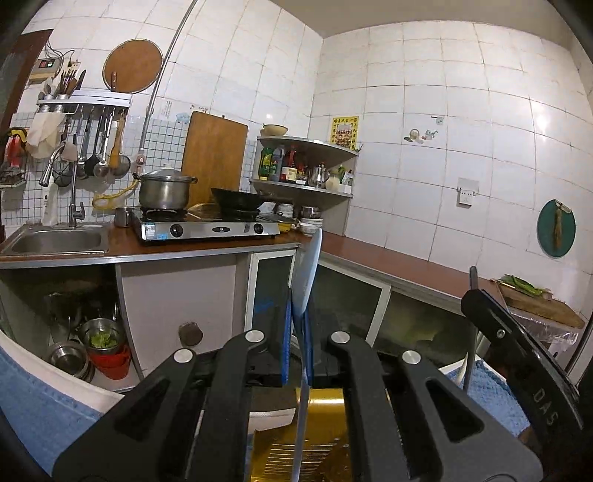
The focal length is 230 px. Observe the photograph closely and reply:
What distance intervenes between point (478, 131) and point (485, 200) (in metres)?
0.452

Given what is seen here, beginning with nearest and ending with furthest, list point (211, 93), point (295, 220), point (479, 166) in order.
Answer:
1. point (479, 166)
2. point (211, 93)
3. point (295, 220)

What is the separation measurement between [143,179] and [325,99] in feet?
5.473

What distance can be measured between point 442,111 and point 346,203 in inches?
40.40

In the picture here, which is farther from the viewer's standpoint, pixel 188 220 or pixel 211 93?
pixel 211 93

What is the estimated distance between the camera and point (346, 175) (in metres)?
1.599

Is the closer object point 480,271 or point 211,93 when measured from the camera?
point 480,271

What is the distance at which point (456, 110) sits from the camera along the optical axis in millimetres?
1086

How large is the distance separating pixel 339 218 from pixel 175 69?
159.1cm

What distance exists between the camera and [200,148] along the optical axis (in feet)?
4.115

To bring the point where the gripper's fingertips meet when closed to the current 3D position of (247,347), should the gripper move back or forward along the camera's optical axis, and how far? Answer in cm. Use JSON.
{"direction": "back", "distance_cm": 6.0}

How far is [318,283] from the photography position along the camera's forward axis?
4.020 ft

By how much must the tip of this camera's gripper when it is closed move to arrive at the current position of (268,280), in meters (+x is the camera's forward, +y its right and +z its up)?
(1.043, -0.145, -0.191)

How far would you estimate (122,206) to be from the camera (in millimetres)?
979

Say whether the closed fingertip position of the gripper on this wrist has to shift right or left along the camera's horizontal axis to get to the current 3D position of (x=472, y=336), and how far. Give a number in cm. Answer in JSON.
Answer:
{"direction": "right", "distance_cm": 10.8}

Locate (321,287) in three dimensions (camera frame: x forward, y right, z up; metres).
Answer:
(1.210, 0.135, -0.275)

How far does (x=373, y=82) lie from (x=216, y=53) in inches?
47.82

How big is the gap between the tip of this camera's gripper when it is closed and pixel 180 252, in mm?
767

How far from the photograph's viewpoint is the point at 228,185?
57.65 inches

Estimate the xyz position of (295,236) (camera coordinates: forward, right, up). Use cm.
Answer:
(142.1, -0.8, 0.2)

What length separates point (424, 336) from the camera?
853 millimetres

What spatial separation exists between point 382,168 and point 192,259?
134.9 centimetres

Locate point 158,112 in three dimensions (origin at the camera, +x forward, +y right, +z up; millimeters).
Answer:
(993, -792, 712)

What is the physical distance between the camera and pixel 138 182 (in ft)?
3.359

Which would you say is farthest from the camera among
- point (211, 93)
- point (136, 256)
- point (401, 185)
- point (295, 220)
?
point (295, 220)

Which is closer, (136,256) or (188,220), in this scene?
(136,256)

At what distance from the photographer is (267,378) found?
0.201ft
